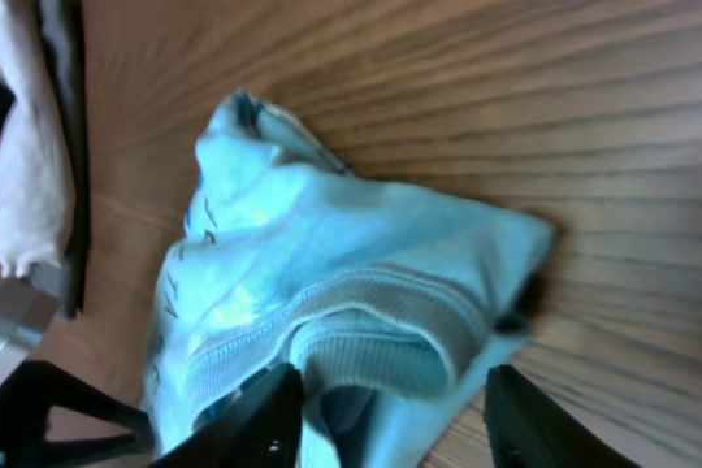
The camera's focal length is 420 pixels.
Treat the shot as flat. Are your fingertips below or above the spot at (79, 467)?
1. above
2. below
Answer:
1.
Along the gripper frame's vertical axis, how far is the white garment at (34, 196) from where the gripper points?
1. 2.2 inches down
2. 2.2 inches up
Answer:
1.
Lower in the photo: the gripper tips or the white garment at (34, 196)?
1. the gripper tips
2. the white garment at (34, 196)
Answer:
1.
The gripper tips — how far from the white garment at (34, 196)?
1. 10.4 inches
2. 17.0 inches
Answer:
2.
